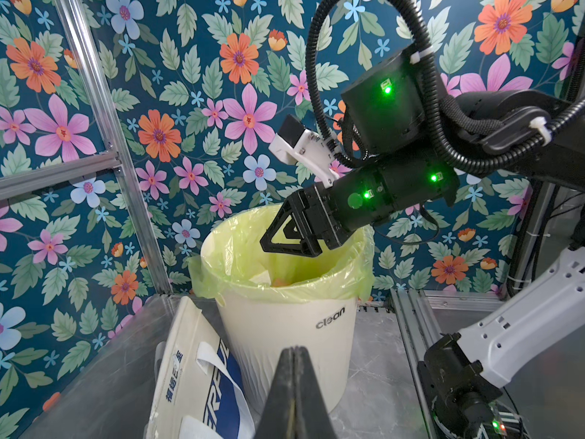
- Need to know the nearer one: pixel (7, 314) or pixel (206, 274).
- pixel (206, 274)
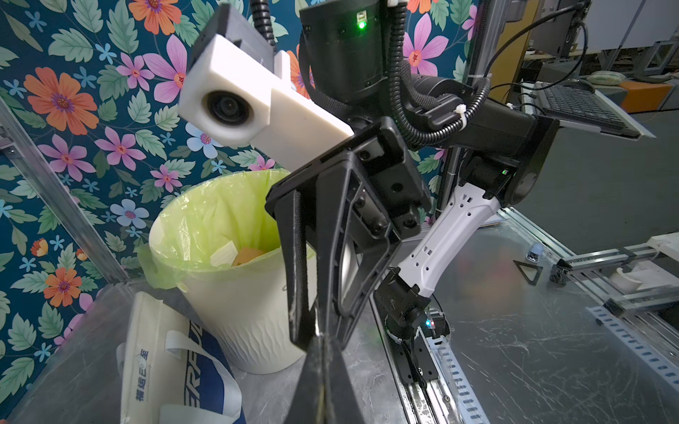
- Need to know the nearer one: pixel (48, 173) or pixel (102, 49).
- pixel (102, 49)
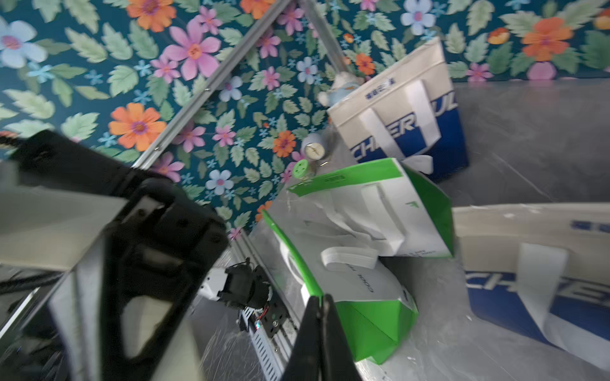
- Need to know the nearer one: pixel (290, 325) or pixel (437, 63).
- pixel (437, 63)
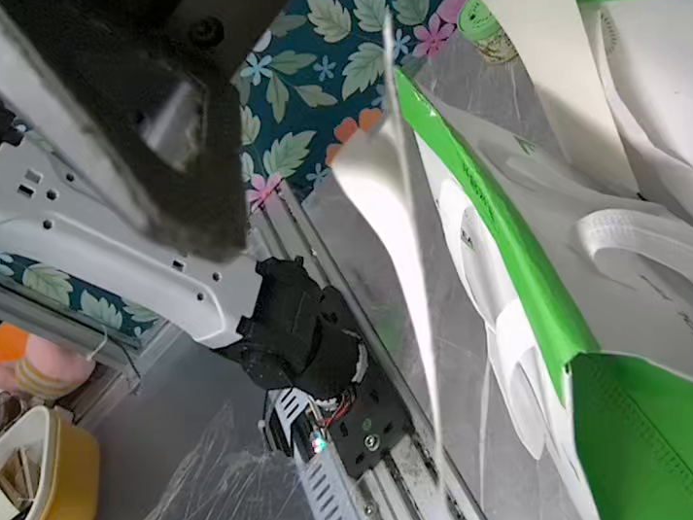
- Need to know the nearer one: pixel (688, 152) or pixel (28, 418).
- pixel (688, 152)
